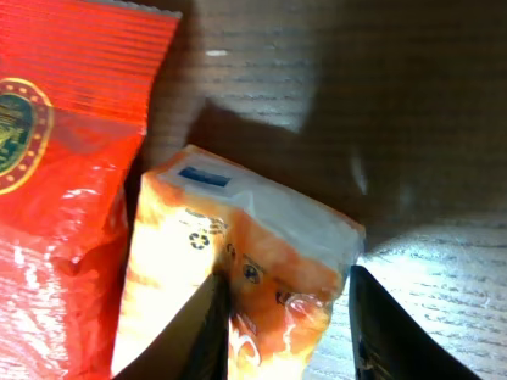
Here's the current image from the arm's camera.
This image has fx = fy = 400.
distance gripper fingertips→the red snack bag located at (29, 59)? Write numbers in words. Eight centimetres
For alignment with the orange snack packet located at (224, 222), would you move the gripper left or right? Left
